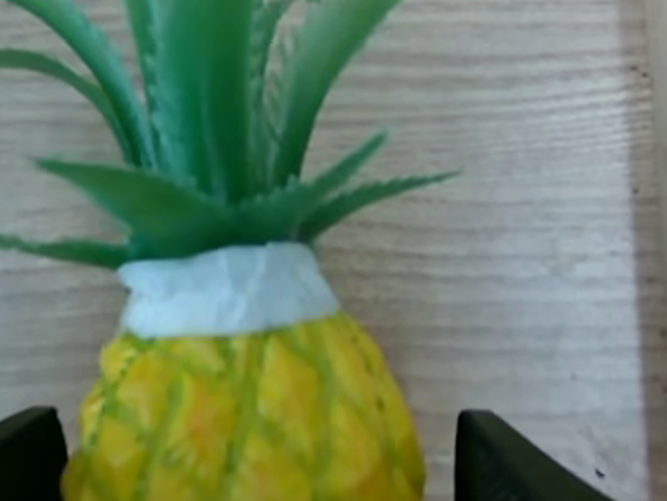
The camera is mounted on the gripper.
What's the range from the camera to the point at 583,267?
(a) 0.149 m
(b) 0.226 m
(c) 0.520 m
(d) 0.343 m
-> a
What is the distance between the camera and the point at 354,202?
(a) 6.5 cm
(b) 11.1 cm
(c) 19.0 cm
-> b
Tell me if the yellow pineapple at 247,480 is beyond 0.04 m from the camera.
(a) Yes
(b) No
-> a
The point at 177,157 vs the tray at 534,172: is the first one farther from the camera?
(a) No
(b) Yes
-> a
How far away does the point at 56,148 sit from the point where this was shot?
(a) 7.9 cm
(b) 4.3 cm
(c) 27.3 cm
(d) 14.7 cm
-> d
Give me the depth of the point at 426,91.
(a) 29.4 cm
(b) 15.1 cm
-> b
